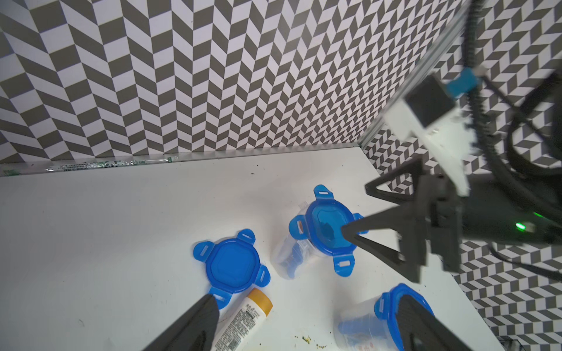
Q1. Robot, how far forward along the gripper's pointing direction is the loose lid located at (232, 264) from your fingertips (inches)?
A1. 7.0

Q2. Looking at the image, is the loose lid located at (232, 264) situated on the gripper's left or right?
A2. left

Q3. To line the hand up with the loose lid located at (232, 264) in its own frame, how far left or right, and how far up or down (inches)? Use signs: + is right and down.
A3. [-4.4, 6.7]

